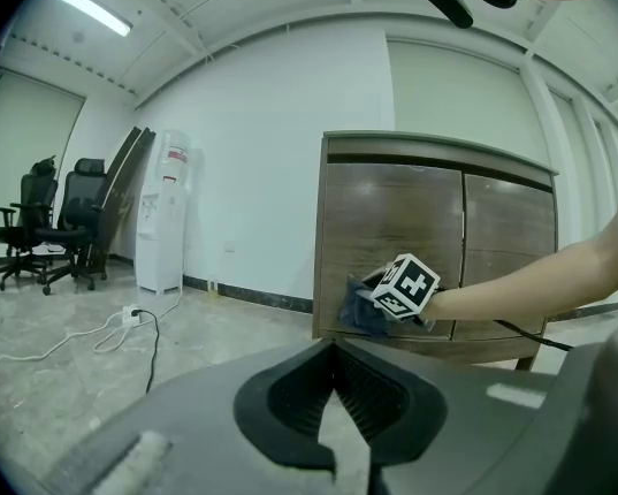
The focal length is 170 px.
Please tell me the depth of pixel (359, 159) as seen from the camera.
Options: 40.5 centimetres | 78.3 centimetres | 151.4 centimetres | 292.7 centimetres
40.5 centimetres
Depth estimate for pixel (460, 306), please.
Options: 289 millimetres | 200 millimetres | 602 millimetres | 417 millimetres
200 millimetres
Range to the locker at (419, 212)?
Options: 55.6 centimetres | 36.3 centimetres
36.3 centimetres
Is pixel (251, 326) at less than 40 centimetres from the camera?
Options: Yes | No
No
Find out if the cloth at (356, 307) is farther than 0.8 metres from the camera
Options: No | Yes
No
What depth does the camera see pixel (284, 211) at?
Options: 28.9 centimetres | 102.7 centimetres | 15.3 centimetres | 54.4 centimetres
102.7 centimetres
